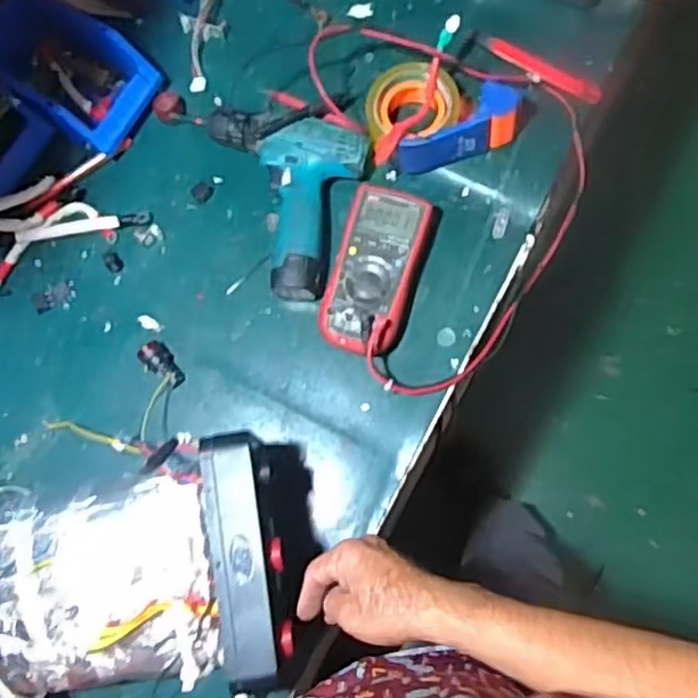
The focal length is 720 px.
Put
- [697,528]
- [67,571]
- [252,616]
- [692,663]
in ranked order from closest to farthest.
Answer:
1. [692,663]
2. [252,616]
3. [67,571]
4. [697,528]

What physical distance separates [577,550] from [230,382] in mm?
932

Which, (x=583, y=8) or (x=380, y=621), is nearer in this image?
(x=380, y=621)

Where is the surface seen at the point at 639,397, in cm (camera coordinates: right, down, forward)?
(57.7, 9.9, 143.4)

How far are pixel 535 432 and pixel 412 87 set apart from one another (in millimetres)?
800

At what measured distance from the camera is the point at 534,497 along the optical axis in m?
1.415

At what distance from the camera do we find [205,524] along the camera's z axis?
61.9 cm

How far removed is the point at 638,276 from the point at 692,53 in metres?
0.396

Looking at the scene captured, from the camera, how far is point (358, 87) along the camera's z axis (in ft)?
2.774

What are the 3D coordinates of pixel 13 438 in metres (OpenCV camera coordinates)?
(-0.374, 0.101, 0.800)

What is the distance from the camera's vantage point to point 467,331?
780mm

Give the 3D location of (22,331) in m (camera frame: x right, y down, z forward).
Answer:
(-0.365, -0.018, 0.813)

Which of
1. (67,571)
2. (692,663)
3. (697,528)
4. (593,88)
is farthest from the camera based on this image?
(697,528)

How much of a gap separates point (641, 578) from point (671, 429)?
0.988ft

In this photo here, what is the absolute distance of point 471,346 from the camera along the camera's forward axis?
2.551 ft

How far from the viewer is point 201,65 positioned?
2.867 feet

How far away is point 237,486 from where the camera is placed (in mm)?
615

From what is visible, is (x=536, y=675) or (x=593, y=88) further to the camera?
(x=593, y=88)

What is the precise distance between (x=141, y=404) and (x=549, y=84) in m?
0.571

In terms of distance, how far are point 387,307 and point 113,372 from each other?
0.312 m

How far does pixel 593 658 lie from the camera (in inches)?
17.25

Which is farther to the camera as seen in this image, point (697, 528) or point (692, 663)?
point (697, 528)

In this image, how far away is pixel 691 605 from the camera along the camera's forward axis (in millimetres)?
1383
